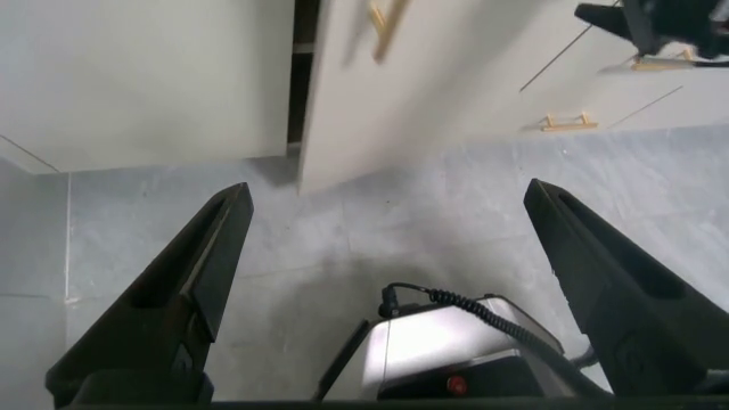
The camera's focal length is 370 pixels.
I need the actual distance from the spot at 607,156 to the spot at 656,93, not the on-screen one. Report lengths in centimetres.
34.0 centimetres
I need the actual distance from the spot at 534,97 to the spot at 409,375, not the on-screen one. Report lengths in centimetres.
53.9 centimetres
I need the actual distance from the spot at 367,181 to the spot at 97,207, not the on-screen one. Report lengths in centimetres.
55.8 centimetres
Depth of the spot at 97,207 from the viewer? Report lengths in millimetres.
727 millimetres
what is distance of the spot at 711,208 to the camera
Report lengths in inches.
43.7 inches
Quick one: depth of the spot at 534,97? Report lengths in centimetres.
69.1 centimetres
